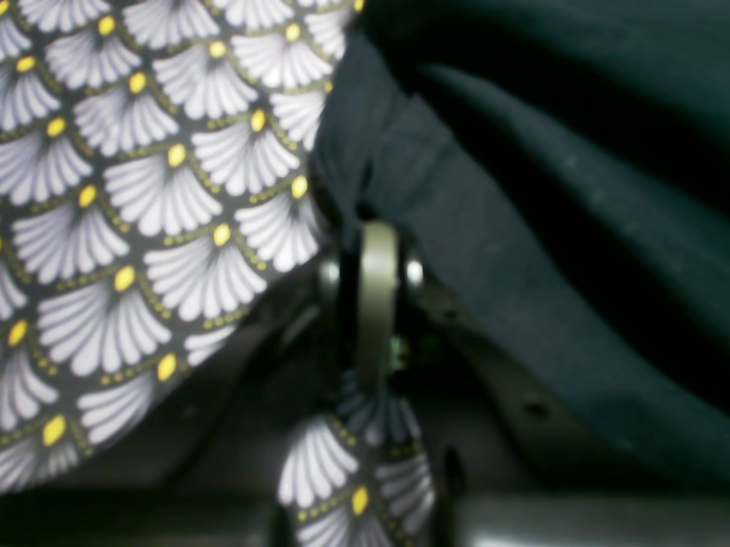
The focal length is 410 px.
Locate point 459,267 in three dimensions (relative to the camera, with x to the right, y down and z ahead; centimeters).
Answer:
(2.7, -0.2, 11.7)

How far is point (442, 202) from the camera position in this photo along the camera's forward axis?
12.2 centimetres

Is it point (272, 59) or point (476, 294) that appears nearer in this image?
point (476, 294)

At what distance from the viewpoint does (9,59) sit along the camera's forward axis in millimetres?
130

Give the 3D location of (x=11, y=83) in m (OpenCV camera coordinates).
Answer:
(-0.112, -0.060, 0.127)

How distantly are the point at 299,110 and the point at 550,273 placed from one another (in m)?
0.09

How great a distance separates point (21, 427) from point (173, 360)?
0.128ft

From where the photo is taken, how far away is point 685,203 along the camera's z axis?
122 mm

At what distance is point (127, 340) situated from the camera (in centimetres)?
10.9

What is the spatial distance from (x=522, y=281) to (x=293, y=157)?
78mm

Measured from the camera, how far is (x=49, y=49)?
0.13 metres

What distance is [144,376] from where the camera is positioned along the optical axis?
0.11 m

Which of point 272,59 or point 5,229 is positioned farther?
point 272,59

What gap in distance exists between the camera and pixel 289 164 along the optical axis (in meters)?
0.13

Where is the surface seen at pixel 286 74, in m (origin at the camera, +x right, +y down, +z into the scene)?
(-0.026, -0.066, 0.137)

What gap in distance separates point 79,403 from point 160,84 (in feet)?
0.32

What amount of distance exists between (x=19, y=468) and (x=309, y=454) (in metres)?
0.07

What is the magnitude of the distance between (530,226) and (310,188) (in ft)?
0.22

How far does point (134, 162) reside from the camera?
12.3cm

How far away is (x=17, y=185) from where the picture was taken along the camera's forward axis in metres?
0.12
